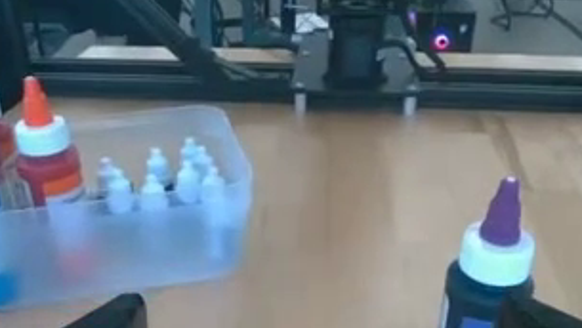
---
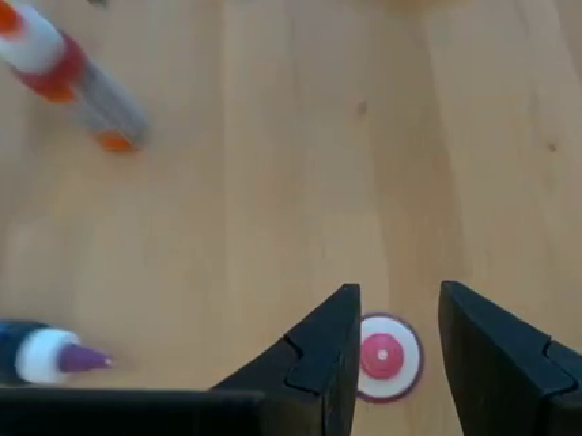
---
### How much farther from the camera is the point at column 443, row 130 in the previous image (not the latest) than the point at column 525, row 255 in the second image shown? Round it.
33 cm

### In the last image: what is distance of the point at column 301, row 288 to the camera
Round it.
26 cm

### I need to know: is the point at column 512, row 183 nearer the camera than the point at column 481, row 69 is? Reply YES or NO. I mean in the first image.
YES

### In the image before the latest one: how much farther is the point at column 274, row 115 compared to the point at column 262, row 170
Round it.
11 cm

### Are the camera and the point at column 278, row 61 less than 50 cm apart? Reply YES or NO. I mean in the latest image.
YES

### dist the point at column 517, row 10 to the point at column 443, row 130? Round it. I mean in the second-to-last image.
380 cm

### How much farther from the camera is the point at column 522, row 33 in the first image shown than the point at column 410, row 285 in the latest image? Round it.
343 cm

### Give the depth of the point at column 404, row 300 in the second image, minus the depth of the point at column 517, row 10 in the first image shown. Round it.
-379 cm

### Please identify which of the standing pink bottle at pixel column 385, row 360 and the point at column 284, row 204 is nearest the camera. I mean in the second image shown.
The standing pink bottle at pixel column 385, row 360

